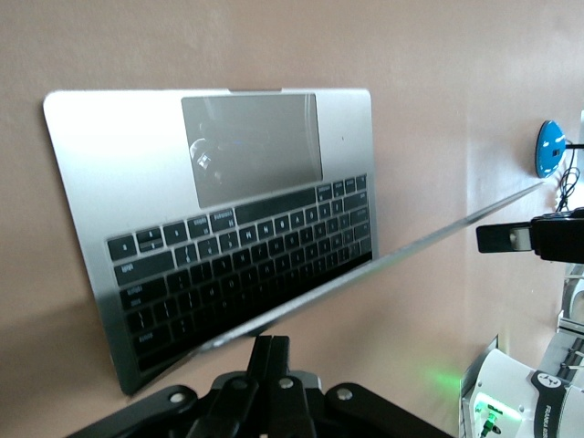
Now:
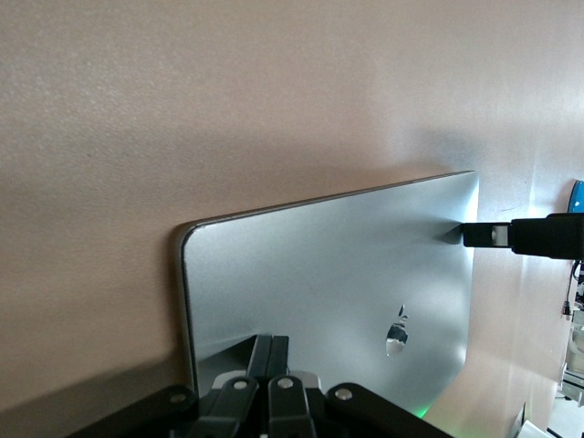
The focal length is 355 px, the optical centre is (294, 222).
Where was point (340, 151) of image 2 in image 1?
[197, 58]
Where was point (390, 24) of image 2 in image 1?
out of view
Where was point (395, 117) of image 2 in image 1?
[257, 34]
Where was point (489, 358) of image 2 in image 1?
[430, 275]
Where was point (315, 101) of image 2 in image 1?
[163, 16]
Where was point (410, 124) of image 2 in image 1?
[277, 41]
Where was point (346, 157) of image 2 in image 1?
[203, 62]
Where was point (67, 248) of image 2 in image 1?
out of view
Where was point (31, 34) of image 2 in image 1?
out of view
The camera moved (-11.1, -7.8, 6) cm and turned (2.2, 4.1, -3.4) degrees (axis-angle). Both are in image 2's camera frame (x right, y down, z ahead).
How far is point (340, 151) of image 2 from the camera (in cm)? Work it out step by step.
Same point in image 1: (197, 58)
Lens distortion: small
Corrected for the turn = (197, 58) rotated by (-2.2, -4.1, 3.4) degrees = (181, 65)
Parallax in x = 181 - 340 = -159 px
Pixels from centre = 181 - 294 = -113 px
Depth = (focal length × move right - pixels from centre × move ahead) / parallax = (355 × (-11.1) - (-113) × 6) / (-159) = (-3940.5 - (-678)) / (-159) = -3262.5 / (-159) = 20.5 cm
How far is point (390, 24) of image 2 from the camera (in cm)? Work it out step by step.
Same point in image 1: out of view, so can't triangulate
Depth by eye ≈ 21.9 cm
